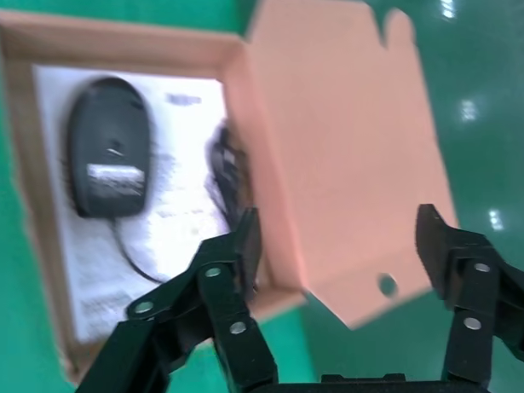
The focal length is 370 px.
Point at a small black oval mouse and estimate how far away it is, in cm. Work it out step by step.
Position in the image: (107, 125)
Endpoints: (106, 77), (111, 218)
Size in pixels = √((111 − 106)² + (218 − 77)²) = 141 px
Real size ≈ 10.6 cm
Distance = focal length × real size ÷ size in pixels = 370 × 10.6 ÷ 141 = 27.8 cm
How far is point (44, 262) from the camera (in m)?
0.260
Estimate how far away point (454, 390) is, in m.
0.068
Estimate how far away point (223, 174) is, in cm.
31.8
